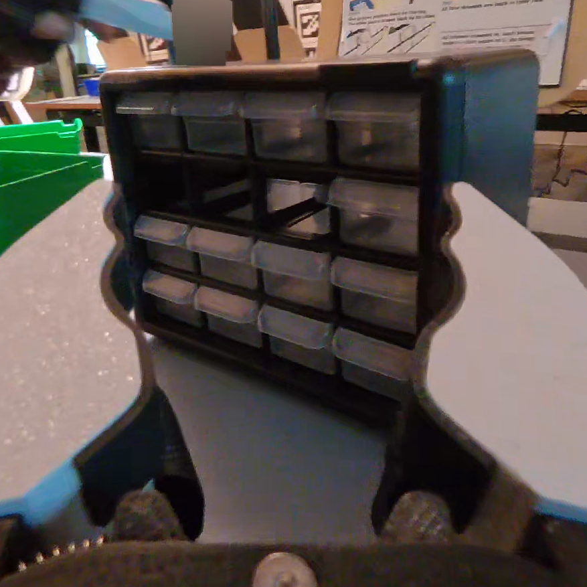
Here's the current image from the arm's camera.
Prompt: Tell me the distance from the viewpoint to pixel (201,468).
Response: 325 millimetres.

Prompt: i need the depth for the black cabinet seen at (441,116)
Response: 235 millimetres.

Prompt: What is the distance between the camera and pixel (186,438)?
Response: 347 millimetres.

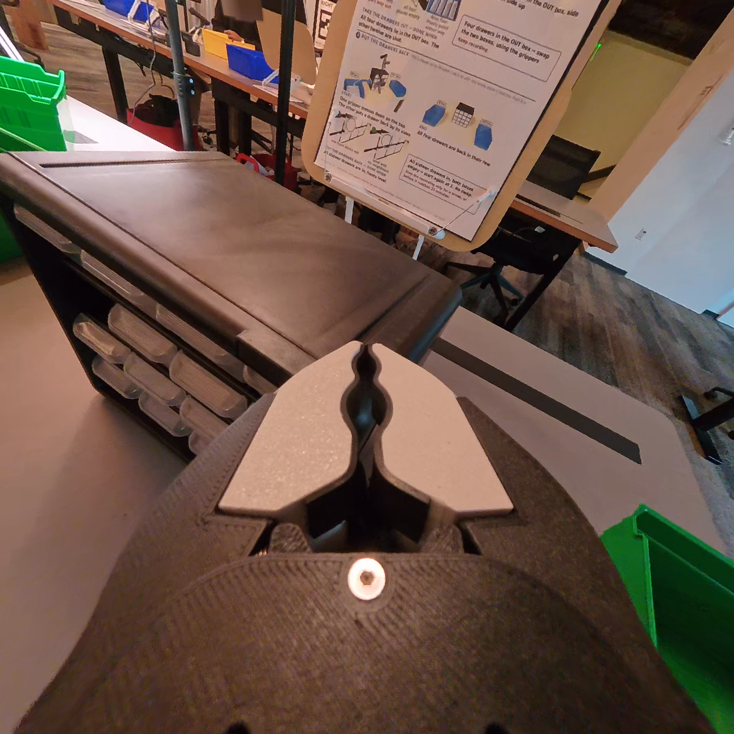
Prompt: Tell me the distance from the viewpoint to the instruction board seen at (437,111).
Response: 415 millimetres.

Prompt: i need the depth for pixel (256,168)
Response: 2105 millimetres.

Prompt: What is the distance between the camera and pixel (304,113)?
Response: 1569 millimetres.

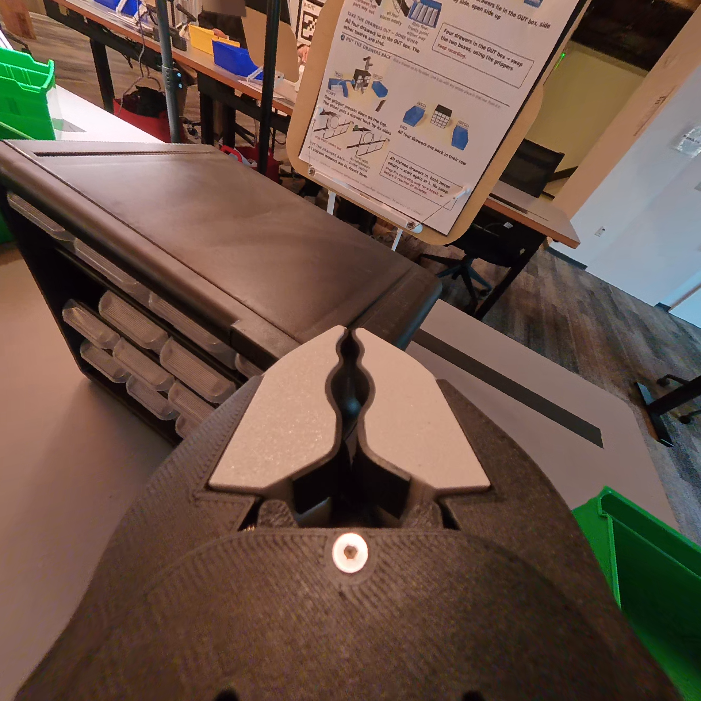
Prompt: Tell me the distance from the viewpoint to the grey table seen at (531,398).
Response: 523 millimetres.

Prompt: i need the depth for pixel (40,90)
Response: 498 millimetres.

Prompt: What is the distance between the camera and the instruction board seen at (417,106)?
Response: 416 millimetres.

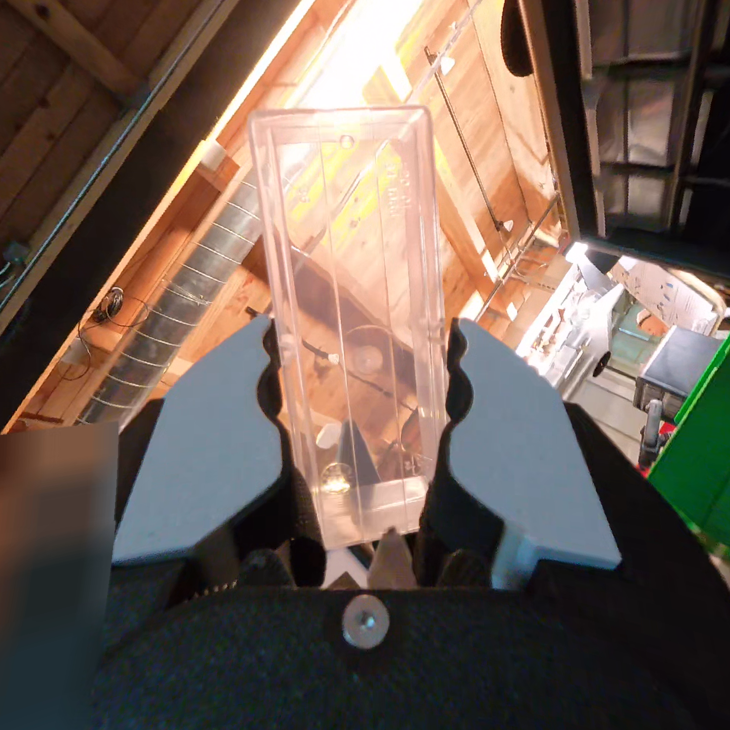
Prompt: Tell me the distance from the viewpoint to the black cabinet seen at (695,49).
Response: 136 millimetres.

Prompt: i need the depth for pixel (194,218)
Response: 2512 millimetres.

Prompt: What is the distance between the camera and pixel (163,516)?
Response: 68 millimetres.

